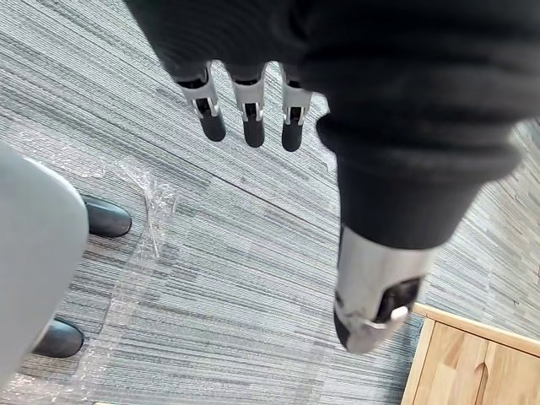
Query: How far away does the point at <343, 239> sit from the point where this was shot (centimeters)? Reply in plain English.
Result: The z-distance from the camera to the point at <343, 239> is 7.7 centimeters.
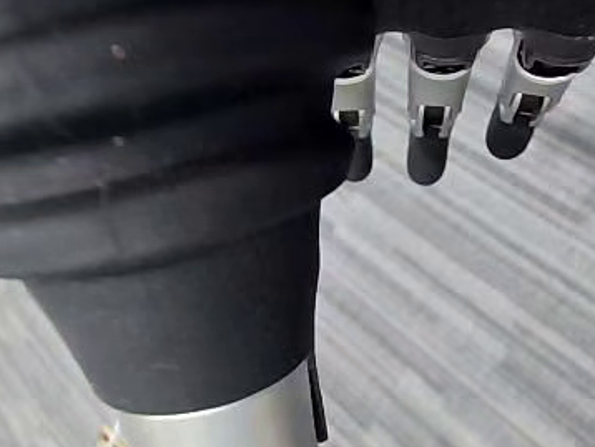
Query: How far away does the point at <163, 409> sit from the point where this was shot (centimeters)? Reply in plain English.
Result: The z-distance from the camera to the point at <163, 409> is 6.8 centimeters.
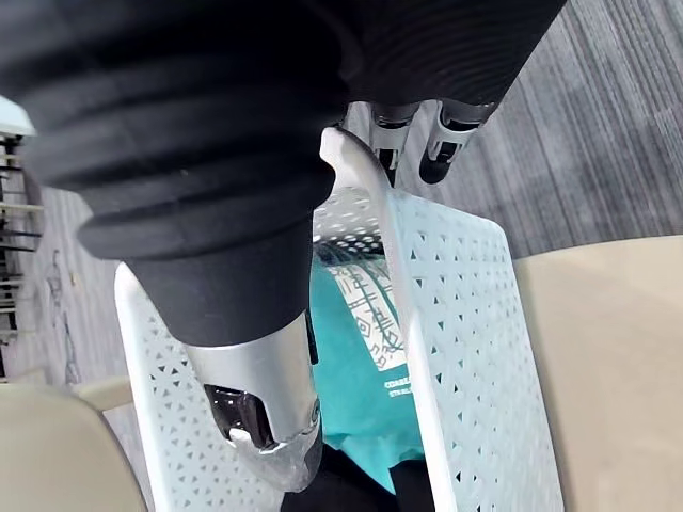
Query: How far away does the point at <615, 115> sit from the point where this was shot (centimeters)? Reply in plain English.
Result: The z-distance from the camera to the point at <615, 115> is 47.0 centimeters.
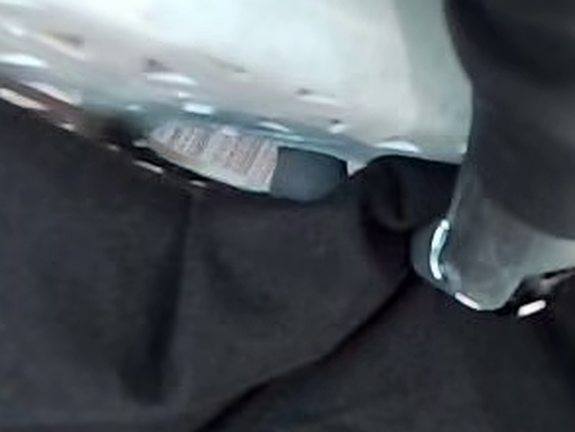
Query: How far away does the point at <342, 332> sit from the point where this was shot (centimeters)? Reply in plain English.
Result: The z-distance from the camera to the point at <342, 332> is 10.3 centimeters.
